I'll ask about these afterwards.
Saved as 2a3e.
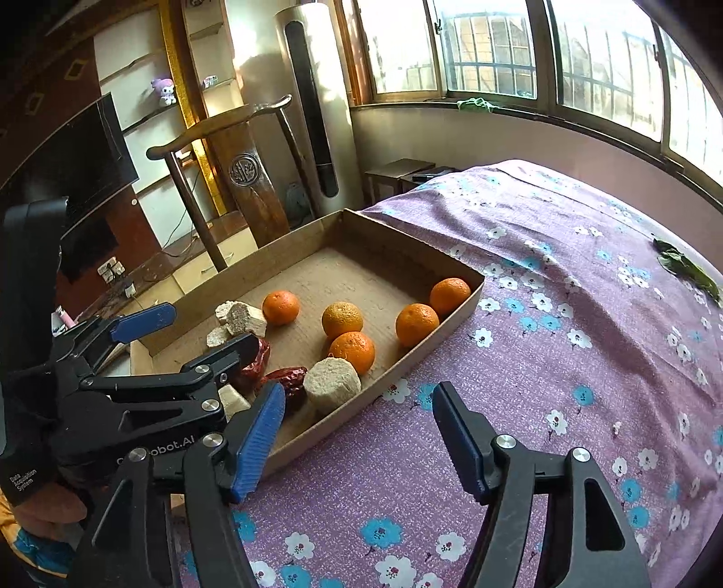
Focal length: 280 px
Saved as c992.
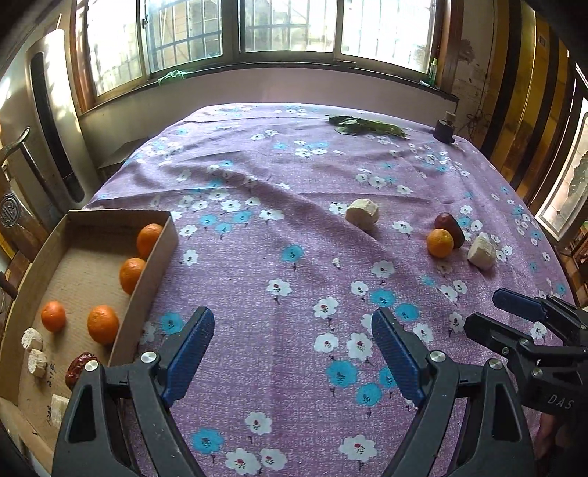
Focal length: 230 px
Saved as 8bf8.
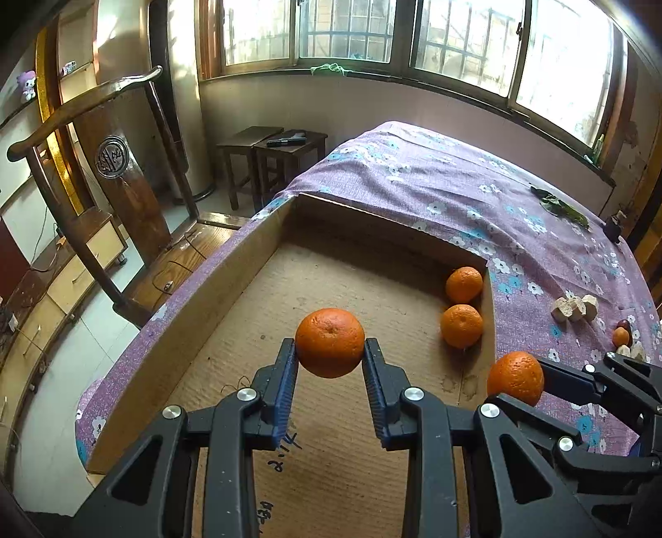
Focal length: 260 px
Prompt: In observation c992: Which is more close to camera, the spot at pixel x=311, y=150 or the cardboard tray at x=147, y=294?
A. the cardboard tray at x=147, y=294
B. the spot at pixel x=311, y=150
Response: A

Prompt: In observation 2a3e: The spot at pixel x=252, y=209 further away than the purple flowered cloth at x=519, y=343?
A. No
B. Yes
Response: B

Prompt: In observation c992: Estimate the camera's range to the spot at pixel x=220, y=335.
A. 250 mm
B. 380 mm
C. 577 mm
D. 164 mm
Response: D

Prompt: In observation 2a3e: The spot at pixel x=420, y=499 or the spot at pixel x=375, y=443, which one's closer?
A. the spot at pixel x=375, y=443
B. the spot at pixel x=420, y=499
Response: B

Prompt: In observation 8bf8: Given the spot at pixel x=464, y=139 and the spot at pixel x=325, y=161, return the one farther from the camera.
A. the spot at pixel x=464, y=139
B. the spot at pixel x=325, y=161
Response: A

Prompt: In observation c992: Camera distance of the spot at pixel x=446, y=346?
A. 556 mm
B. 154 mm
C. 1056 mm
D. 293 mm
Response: B

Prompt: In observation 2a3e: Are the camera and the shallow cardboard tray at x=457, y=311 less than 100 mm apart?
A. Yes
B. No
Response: B

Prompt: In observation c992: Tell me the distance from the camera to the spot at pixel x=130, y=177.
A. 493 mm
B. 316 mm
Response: B

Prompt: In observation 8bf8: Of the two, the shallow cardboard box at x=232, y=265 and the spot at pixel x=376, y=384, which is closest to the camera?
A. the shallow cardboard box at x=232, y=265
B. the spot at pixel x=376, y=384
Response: B

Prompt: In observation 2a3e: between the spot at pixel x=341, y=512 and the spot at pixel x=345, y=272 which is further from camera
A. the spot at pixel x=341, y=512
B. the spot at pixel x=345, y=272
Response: B

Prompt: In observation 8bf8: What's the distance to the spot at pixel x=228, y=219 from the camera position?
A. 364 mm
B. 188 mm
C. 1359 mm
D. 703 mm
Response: D

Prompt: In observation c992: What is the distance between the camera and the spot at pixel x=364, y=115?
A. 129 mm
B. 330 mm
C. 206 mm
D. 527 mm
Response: D

